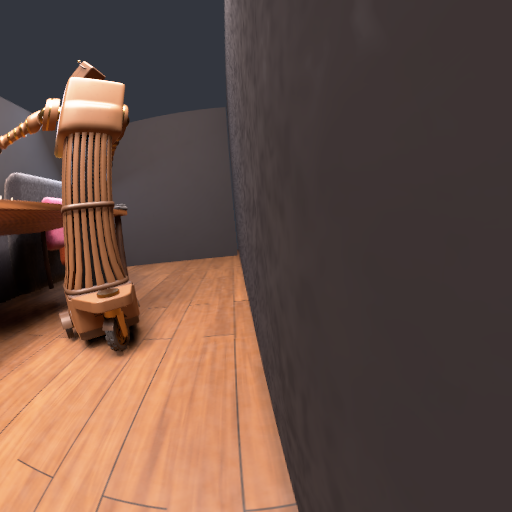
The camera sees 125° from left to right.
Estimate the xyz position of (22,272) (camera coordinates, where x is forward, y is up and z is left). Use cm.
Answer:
(168.2, -18.3, 259.6)

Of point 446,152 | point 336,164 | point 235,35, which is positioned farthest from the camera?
point 235,35

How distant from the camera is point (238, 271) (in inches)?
91.43

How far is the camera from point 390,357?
6.4cm

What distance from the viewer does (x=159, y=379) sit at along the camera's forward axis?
25.50 inches

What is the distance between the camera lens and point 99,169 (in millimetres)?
864

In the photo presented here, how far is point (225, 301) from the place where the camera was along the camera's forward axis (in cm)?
142.6

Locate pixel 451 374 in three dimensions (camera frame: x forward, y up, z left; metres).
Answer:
(0.037, -0.028, -0.046)

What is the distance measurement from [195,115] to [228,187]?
4.395 feet

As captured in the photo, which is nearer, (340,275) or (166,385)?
(340,275)

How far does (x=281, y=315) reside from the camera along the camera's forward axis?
0.27 meters

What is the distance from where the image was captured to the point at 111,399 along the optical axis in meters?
0.52

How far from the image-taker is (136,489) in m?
0.25

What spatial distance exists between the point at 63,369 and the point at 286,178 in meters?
1.03

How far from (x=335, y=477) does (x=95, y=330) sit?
1.08 m

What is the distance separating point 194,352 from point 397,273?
89.4 cm

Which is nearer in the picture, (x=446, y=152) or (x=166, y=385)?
(x=446, y=152)

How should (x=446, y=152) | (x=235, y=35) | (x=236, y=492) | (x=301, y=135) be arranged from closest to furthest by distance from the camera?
(x=446, y=152)
(x=301, y=135)
(x=236, y=492)
(x=235, y=35)

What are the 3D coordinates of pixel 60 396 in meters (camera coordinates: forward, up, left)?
(0.473, -0.455, 0.633)

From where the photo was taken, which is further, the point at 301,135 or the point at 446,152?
the point at 301,135

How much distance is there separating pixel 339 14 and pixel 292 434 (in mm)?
392

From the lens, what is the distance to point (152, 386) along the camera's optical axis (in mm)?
608

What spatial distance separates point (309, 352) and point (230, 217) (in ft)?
11.10
